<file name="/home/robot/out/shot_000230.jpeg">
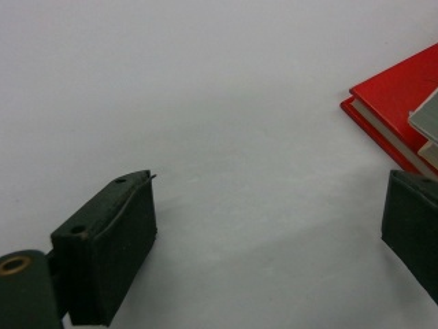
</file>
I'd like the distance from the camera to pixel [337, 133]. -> 12.5 centimetres
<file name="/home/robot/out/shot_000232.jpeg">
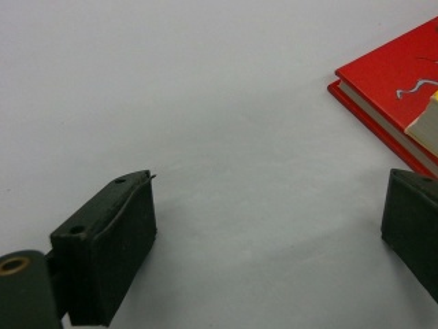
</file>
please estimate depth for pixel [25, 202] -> 11.5 centimetres
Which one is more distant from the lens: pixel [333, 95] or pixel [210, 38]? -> Pixel [210, 38]
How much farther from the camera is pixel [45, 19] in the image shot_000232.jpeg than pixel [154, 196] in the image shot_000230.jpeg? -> 5.6 centimetres
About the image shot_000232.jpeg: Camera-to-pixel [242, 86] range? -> 13.5 centimetres
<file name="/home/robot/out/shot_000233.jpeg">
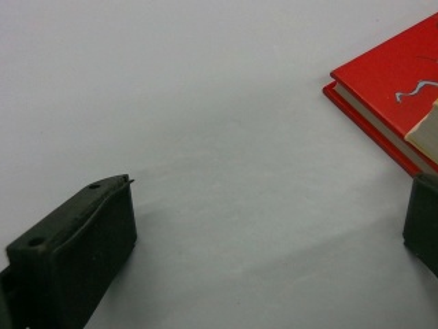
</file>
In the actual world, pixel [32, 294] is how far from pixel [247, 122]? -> 8.7 centimetres
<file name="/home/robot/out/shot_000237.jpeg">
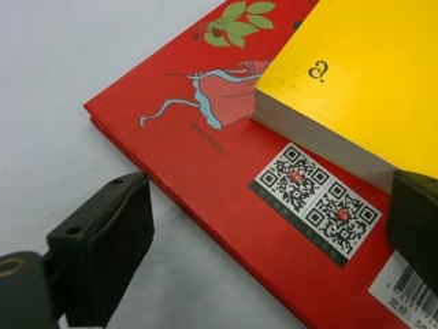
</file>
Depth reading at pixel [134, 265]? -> 8.1 centimetres
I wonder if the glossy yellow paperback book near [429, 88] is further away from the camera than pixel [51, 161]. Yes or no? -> No
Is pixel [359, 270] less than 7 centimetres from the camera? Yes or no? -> No
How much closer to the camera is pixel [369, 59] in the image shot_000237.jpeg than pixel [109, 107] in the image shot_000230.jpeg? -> 3.9 centimetres
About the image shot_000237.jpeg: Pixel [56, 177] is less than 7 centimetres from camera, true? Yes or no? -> No
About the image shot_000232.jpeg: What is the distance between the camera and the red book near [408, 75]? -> 11.6 centimetres
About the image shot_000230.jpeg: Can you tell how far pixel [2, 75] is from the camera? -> 14.1 centimetres
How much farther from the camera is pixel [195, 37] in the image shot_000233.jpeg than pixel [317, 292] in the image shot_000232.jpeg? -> 5.4 centimetres
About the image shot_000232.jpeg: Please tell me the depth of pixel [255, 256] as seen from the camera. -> 9.8 centimetres
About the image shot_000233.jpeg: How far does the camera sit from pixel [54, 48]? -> 14.8 centimetres
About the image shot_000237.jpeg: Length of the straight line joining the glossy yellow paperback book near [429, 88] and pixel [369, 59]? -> 2.1 centimetres
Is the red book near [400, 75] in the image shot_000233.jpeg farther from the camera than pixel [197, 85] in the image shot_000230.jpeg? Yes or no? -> No
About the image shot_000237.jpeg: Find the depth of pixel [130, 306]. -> 10.5 centimetres
